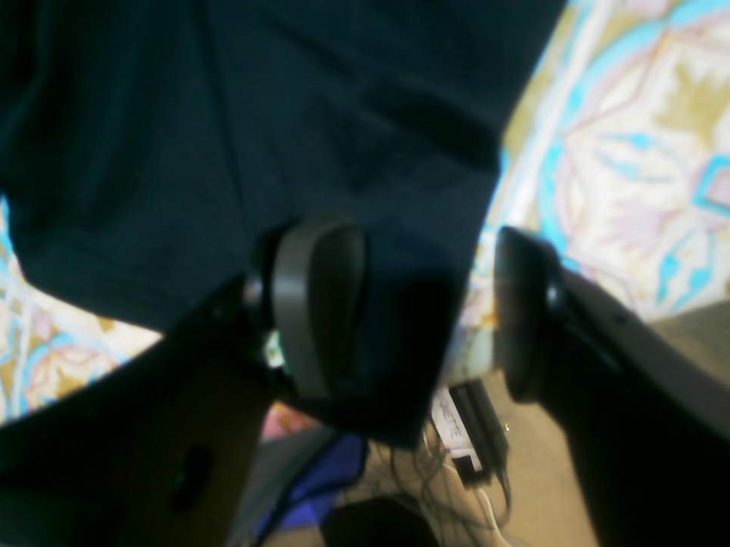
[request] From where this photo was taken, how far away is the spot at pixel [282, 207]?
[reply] 140 mm.
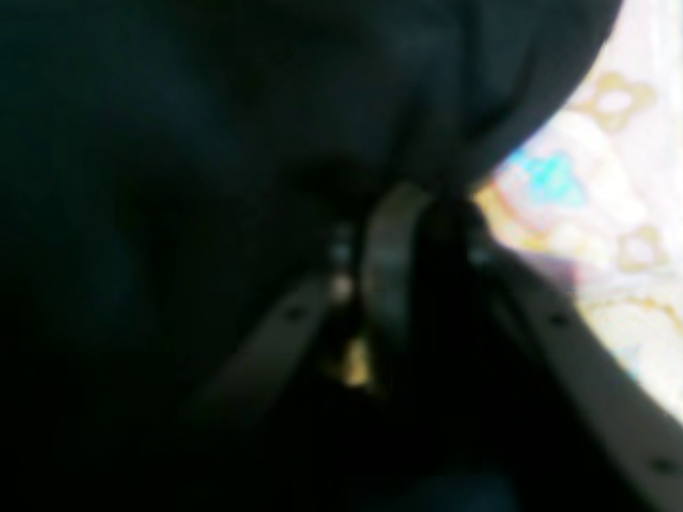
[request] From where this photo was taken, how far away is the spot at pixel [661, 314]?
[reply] 120 mm.
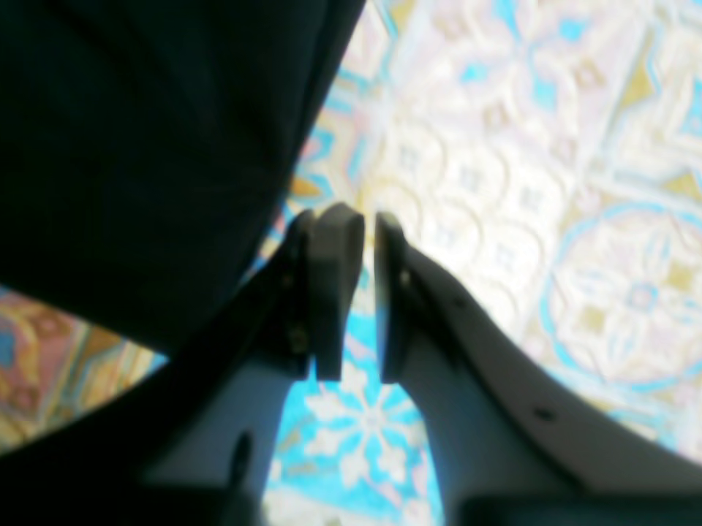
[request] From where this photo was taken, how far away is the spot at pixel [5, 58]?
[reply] 167 mm.
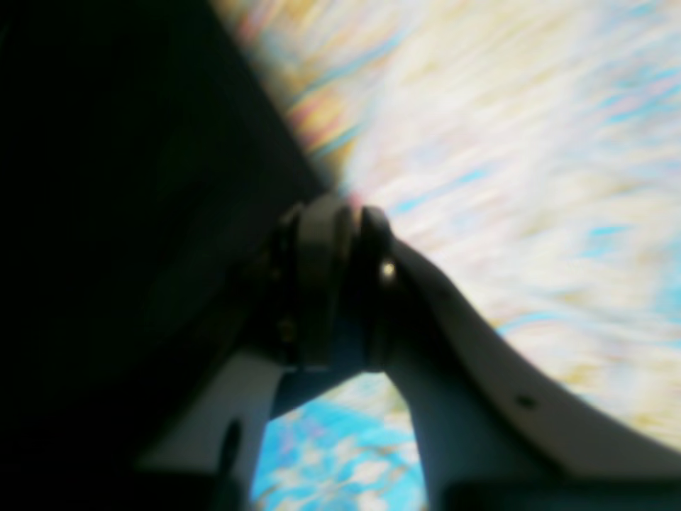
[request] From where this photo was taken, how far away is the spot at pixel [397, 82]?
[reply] 209 mm.
